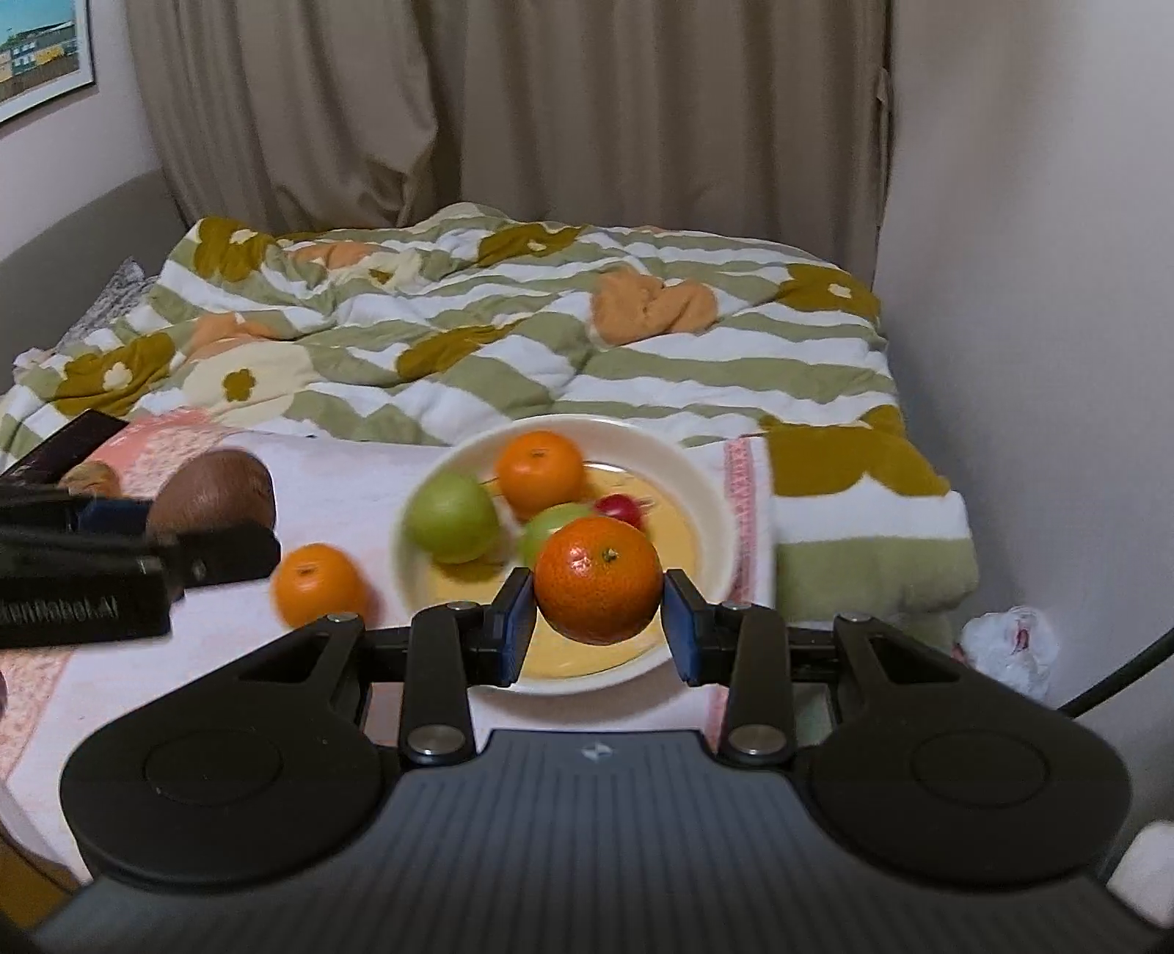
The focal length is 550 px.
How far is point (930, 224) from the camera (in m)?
0.838
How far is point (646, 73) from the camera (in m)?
1.072
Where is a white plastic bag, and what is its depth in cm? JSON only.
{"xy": [1012, 647], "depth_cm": 49.0}
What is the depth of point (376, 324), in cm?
90.7
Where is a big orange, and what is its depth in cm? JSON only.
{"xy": [596, 574], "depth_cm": 12.8}
